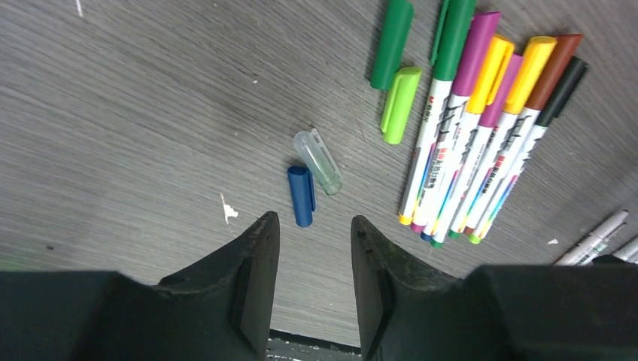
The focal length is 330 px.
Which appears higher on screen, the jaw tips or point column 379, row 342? The jaw tips
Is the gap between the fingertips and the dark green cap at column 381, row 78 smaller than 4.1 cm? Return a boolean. False
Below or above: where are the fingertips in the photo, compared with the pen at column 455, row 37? Below
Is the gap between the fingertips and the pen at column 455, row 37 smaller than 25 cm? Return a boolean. True
